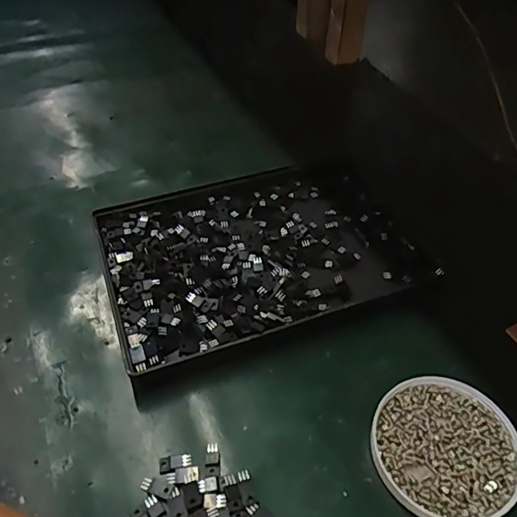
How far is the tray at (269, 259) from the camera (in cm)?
45.9
